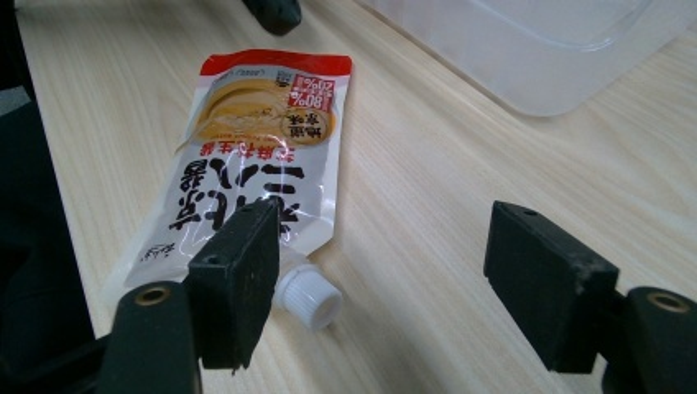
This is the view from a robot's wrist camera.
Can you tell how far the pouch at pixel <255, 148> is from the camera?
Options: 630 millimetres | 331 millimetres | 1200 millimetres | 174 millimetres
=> 174 millimetres
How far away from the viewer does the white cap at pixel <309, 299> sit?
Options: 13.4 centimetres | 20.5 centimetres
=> 13.4 centimetres
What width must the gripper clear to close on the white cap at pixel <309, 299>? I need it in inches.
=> 0.7 inches
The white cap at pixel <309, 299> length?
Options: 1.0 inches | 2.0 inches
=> 1.0 inches
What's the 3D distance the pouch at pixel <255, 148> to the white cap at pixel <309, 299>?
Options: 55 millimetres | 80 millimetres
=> 80 millimetres
